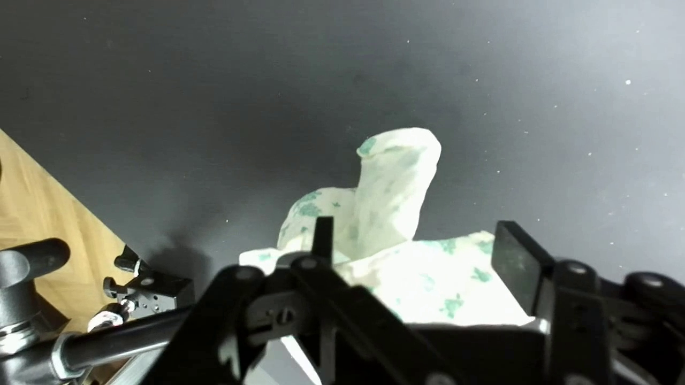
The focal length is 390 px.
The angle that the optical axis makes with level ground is 66 degrees.
